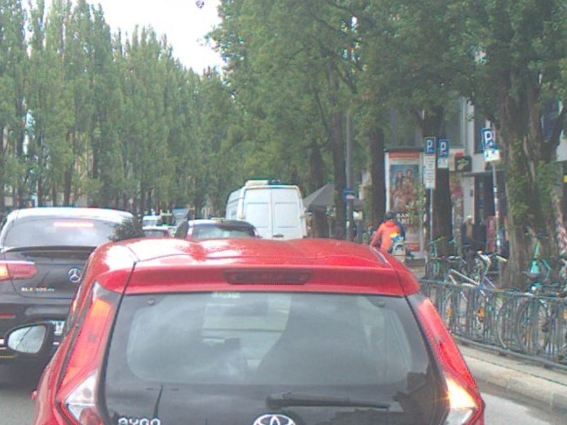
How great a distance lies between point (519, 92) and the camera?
29.8m

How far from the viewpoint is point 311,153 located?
6255cm

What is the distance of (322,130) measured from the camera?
5498 cm

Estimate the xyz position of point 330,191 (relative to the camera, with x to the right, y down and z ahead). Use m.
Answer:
(1.87, -0.82, 58.28)

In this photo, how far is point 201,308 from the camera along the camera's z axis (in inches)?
215

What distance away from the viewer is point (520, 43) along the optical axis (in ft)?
95.8

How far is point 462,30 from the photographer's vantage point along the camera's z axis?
29.5 m

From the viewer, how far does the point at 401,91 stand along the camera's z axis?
32563 mm

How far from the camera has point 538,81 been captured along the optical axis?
30.2 meters

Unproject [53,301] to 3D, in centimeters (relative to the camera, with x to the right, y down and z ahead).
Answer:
(-198, 73, 1205)

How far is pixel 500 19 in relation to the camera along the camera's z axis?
95.9ft
